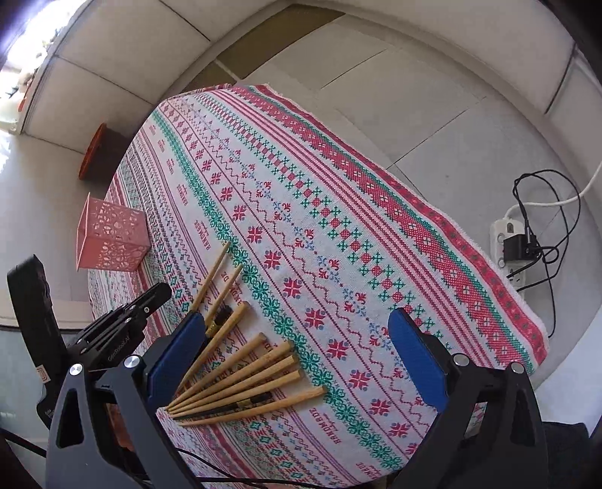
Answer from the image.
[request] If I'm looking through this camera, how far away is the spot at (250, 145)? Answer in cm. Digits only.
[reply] 21.5
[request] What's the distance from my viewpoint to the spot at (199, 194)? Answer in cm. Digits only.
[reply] 23.9
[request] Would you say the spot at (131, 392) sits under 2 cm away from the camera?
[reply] no
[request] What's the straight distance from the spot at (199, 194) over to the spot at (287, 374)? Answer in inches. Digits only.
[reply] 8.0
